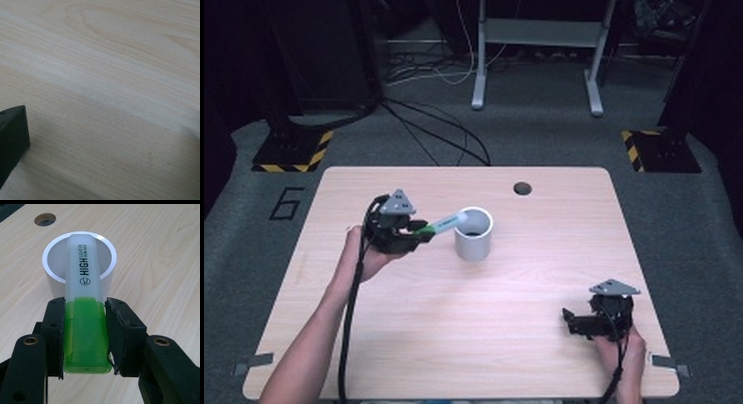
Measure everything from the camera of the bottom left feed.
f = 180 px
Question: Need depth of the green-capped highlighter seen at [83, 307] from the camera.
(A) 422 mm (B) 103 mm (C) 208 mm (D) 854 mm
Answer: (B) 103 mm

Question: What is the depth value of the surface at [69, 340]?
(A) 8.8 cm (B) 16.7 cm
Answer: (A) 8.8 cm

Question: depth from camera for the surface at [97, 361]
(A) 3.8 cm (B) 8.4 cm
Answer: (B) 8.4 cm

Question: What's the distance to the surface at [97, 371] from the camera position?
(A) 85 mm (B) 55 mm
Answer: (A) 85 mm

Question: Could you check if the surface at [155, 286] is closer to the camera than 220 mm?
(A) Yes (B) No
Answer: (B) No

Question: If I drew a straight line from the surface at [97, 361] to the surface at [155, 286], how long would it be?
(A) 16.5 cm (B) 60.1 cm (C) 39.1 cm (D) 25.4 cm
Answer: (D) 25.4 cm

